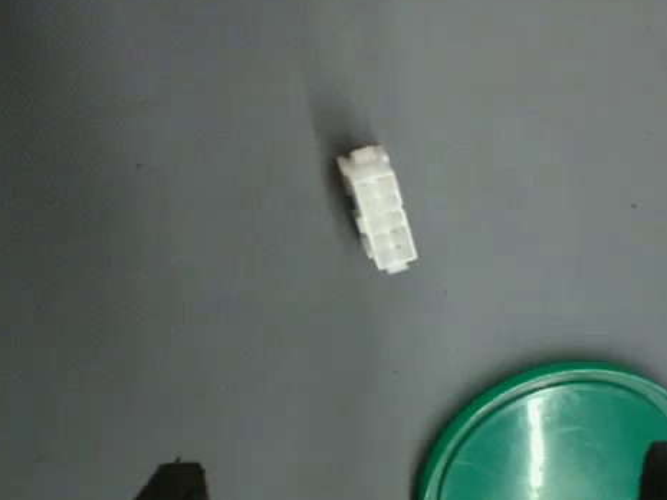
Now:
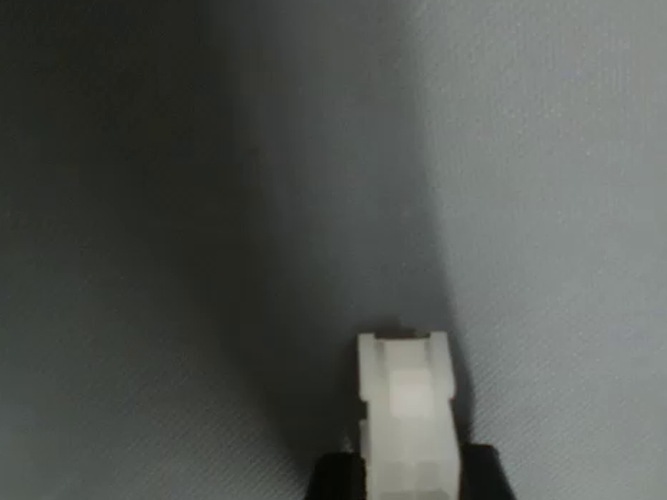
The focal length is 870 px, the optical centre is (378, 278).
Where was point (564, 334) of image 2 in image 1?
[448, 146]
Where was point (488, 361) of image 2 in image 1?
[411, 164]
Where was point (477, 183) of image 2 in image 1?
[401, 63]
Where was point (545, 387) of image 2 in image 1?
[440, 178]
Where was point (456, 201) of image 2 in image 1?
[392, 73]
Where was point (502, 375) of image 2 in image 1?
[418, 172]
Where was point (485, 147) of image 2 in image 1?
[404, 44]
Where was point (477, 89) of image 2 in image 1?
[399, 15]
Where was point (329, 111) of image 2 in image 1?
[331, 26]
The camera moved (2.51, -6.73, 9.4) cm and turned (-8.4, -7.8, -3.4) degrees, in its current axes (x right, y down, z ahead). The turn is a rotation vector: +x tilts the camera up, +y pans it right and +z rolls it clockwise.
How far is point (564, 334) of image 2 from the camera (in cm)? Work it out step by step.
Same point in image 1: (448, 146)
Lens distortion: small
Corrected for the turn = (448, 146) rotated by (8.4, 7.8, 3.4) degrees = (586, 15)
Shift in y = 15 − 334 = -319 px
Pixels from centre = 15 − 278 = -263 px
Depth = (focal length × move down − pixels from centre × move ahead) / shift = (870 × (-6.73) − (-263) × 9.4) / (-319) = (-5855.1 − (-2472.2)) / (-319) = -3382.9 / (-319) = 10.6 cm
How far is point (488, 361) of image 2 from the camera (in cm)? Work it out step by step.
Same point in image 1: (411, 164)
Lens distortion: small
Corrected for the turn = (411, 164) rotated by (8.4, 7.8, 3.4) degrees = (545, 34)
Shift in y = 34 − 361 = -327 px
Pixels from centre = 34 − 278 = -244 px
Depth = (focal length × move down − pixels from centre × move ahead) / shift = (870 × (-6.73) − (-244) × 9.4) / (-327) = (-5855.1 − (-2293.6)) / (-327) = -3561.5 / (-327) = 10.9 cm
